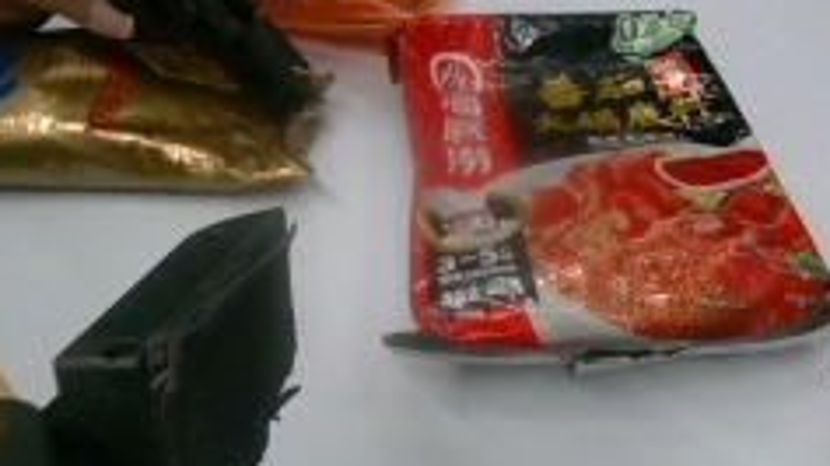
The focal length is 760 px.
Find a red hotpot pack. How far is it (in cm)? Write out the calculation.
Pixel: (590, 180)
Opposite edges: (415, 183), (779, 183)
Span in pixels = 779 - 415 = 364 px
True span ≈ 13.4 cm
Depth = focal length × true span / span in pixels = 760 × 13.4 / 364 = 28.0 cm
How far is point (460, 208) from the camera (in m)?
0.270
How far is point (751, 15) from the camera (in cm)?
42.3
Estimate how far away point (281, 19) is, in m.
0.388
